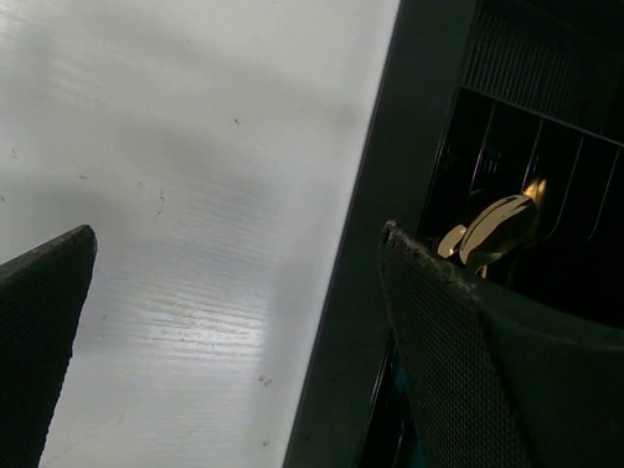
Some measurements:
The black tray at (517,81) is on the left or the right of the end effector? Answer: right
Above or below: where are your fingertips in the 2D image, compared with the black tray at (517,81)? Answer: below
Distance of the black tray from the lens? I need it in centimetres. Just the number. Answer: 29.9
